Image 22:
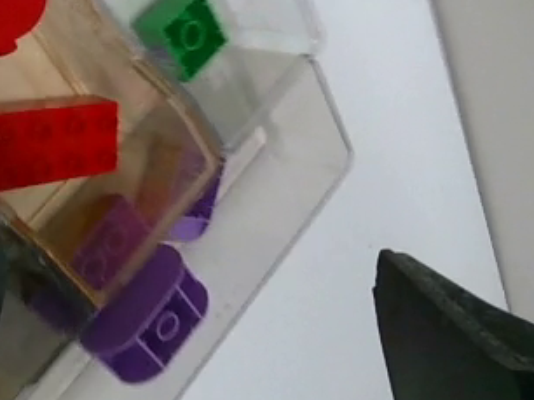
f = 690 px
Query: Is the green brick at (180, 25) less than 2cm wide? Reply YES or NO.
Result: NO
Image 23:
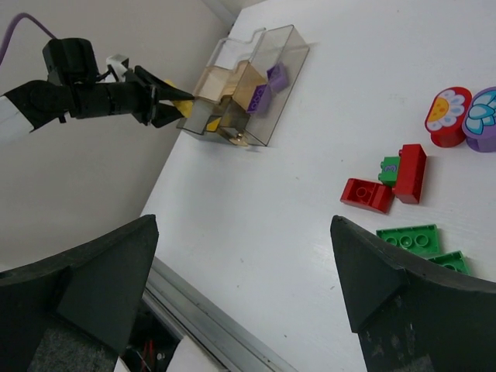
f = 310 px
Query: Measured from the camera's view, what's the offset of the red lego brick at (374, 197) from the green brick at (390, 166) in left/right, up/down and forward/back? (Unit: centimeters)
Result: left: 1.5cm / down: 3.7cm / forward: 1.0cm
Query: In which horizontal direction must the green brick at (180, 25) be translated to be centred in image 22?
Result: right
